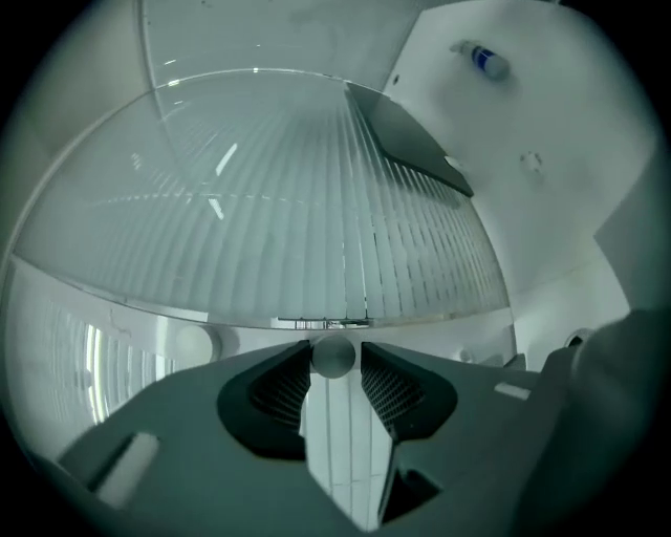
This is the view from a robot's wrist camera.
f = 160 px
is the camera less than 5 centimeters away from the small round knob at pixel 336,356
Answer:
no
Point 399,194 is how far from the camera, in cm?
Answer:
It's about 23.2 centimeters away.
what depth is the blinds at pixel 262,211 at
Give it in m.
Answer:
It's roughly 0.164 meters from the lens.
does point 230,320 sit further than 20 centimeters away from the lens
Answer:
no
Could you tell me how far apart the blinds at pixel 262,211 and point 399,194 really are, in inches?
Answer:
That's roughly 8.0 inches.
